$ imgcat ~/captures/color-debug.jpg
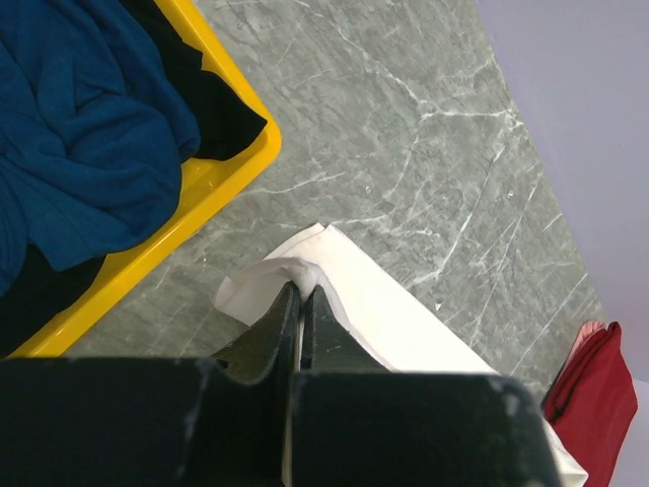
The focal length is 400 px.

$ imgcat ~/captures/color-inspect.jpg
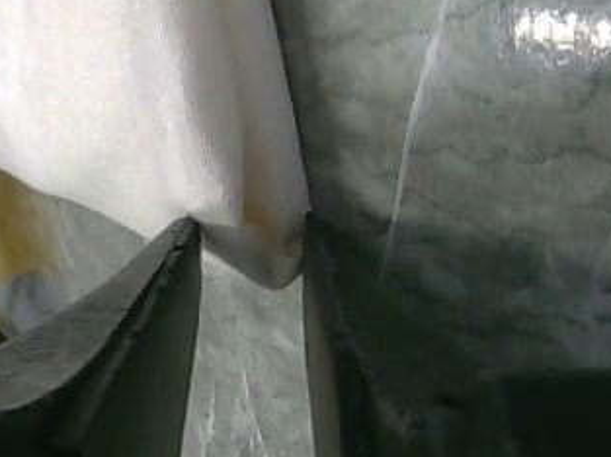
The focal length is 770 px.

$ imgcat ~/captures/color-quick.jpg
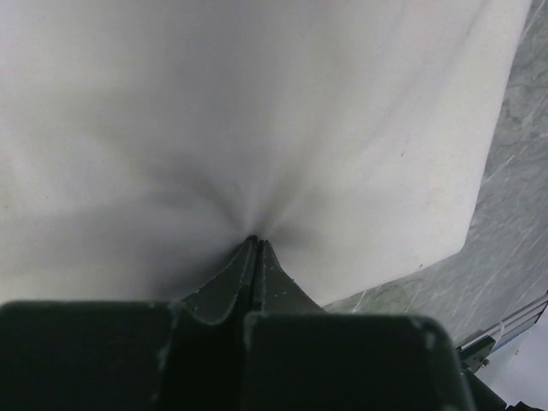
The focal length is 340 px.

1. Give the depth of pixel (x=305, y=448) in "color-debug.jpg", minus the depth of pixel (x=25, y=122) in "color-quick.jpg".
-0.060 metres
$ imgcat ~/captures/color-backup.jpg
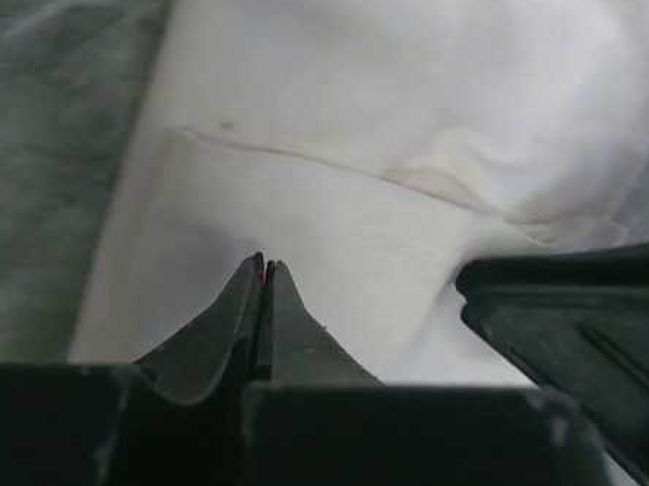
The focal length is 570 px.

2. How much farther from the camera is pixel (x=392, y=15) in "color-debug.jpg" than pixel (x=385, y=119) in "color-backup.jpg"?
0.227 metres
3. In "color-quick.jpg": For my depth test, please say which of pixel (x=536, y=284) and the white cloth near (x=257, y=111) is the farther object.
pixel (x=536, y=284)
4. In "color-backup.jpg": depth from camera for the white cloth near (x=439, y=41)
0.175 metres
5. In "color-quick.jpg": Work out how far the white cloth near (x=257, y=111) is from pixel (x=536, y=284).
0.557 metres
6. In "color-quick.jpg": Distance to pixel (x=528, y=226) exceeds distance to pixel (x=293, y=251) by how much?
0.189 metres
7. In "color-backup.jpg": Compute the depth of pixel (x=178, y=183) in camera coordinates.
0.148 metres
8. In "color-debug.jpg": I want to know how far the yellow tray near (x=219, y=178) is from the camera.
0.281 metres
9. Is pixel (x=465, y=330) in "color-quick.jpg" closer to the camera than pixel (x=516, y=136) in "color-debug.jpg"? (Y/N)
Y
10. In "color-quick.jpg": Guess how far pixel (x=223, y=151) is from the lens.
0.123 metres
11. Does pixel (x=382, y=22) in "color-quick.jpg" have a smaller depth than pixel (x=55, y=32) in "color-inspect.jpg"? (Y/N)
Y
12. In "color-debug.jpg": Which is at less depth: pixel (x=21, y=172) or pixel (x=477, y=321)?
pixel (x=21, y=172)
